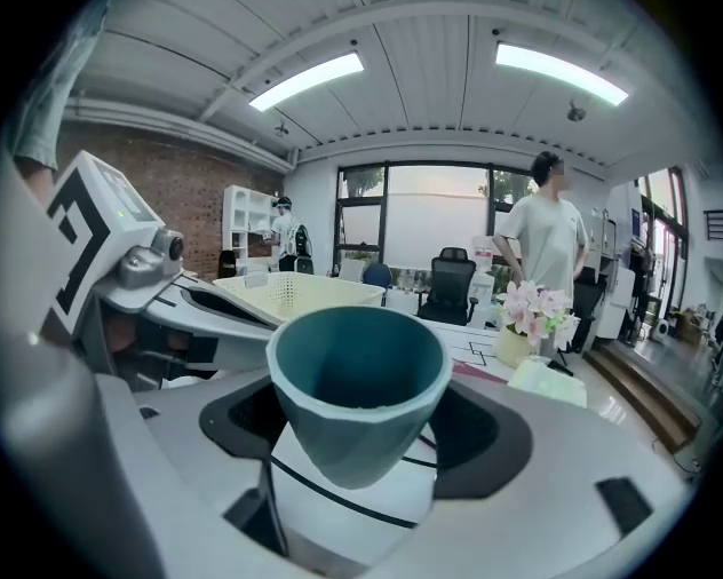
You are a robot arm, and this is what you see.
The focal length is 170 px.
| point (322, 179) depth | 2.770 meters |
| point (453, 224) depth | 2.401 meters |
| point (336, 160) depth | 2.594 meters |
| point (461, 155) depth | 1.968 meters |
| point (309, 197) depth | 2.917 meters |
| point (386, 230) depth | 2.797 meters |
